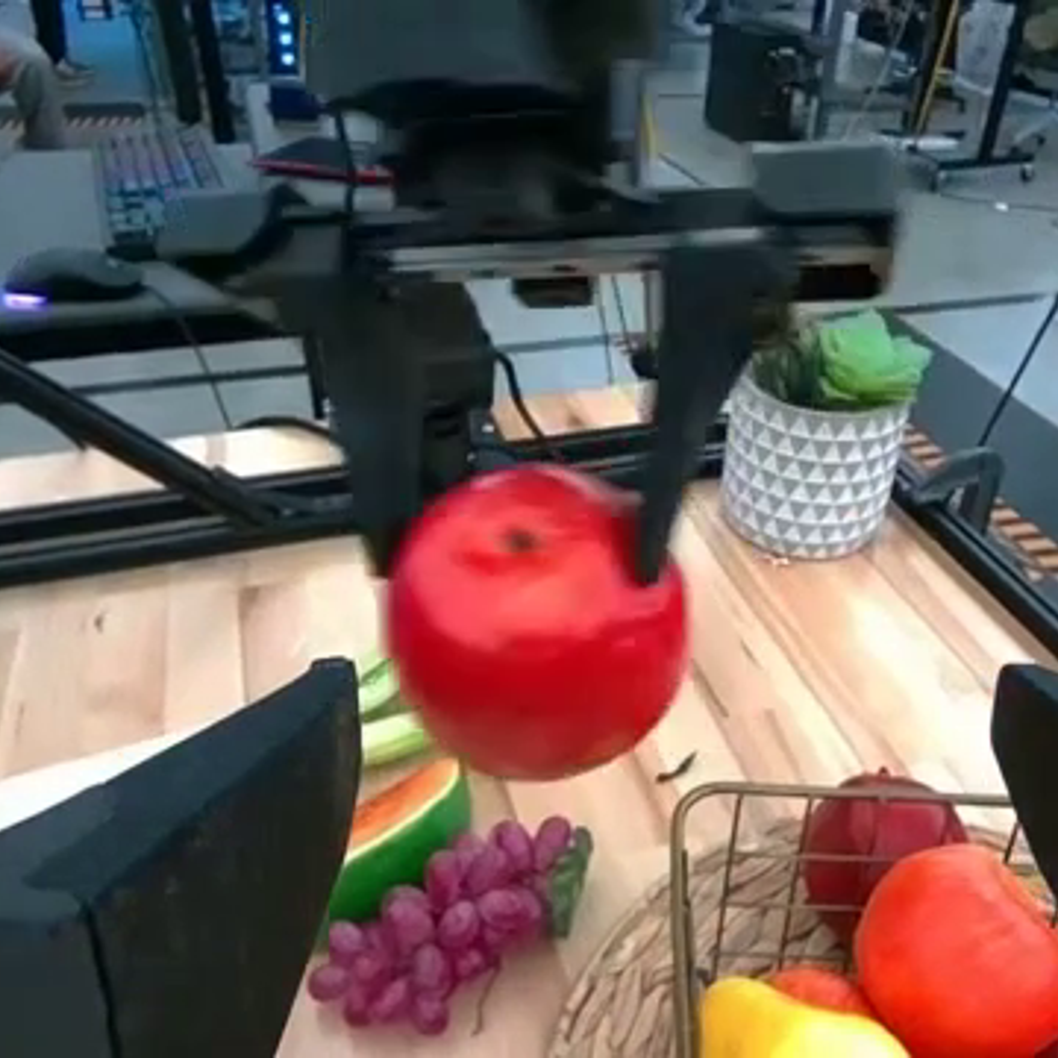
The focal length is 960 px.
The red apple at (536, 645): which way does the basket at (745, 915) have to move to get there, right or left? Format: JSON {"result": "left"}
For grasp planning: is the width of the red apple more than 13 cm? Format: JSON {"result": false}
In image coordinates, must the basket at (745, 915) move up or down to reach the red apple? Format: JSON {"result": "up"}
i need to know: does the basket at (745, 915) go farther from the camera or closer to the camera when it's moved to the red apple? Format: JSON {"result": "closer"}
